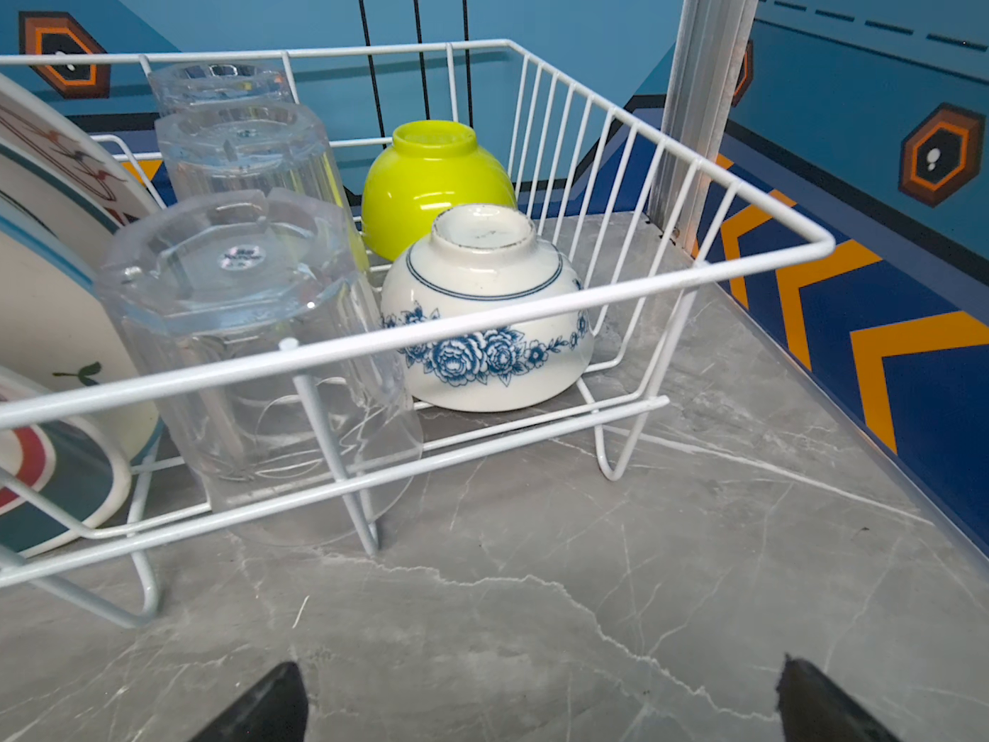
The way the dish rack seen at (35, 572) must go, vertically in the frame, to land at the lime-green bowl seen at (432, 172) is up.
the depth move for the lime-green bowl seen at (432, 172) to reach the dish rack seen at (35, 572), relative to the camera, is closer
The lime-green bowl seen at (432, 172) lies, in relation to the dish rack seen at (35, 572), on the right side of it in the image.
